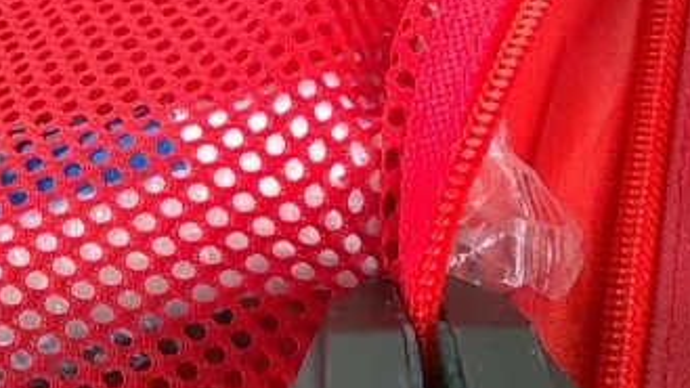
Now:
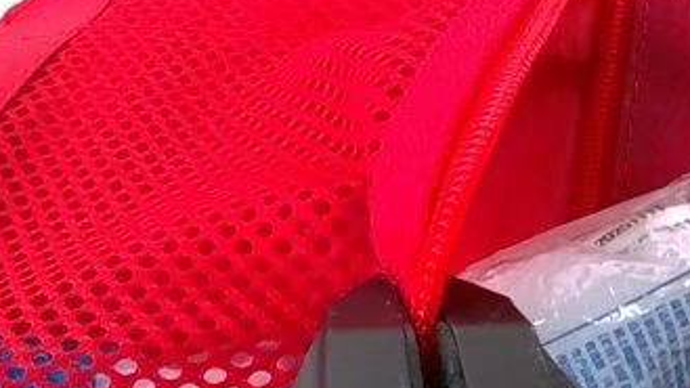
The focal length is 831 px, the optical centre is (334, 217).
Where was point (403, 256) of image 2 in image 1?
on the gripper
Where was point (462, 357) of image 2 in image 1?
on the gripper
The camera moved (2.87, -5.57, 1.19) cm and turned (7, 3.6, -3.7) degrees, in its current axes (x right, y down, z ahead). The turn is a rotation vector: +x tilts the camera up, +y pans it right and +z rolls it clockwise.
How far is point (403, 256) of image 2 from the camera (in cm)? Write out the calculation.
Same point in image 1: it moves with the camera, so can't triangulate
Estimated depth ≈ 9.5 cm
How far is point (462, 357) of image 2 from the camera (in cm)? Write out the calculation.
Same point in image 1: it moves with the camera, so can't triangulate
Estimated depth ≈ 7.3 cm
